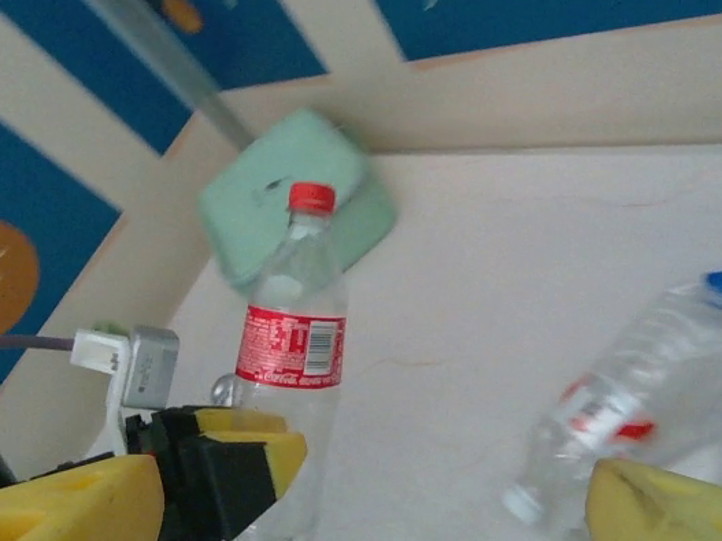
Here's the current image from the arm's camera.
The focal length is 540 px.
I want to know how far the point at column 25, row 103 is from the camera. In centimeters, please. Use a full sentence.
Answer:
Along the camera's viewing axis, the point at column 25, row 103 is 71.2 centimeters out.
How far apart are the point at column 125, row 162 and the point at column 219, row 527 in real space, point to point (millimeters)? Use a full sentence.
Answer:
A straight line from the point at column 125, row 162 to the point at column 219, row 527 would be 668 millimeters long.
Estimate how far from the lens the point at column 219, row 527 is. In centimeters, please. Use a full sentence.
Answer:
From the lens, the point at column 219, row 527 is about 29.6 centimeters away.
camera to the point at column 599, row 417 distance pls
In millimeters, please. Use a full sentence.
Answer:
The estimated depth of the point at column 599, row 417 from the camera is 379 millimeters.
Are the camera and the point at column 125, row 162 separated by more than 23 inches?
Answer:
yes
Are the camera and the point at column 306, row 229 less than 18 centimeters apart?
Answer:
no
